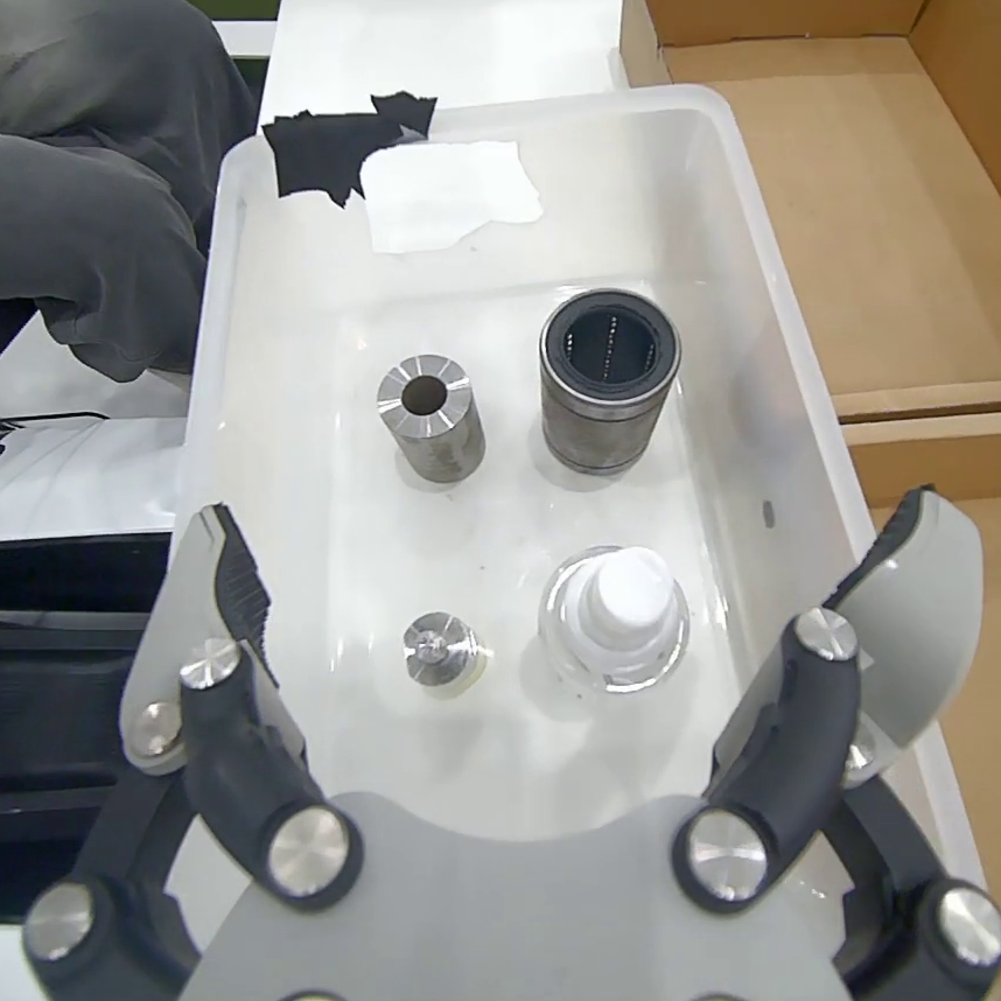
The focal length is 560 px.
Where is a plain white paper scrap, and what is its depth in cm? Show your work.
Pixel: (429, 195)
Endpoints: (366, 206), (529, 179)
Size in the image = sqrt((529 - 366)^2 + (206 - 179)^2) = 165 px
Real size ≈ 7.1 cm
Distance from the camera = focal length * real size / size in the image = 560 * 7.1 / 165 = 24.1 cm
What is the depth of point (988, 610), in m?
0.23
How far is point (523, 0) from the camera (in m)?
0.40
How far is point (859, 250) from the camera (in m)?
0.30
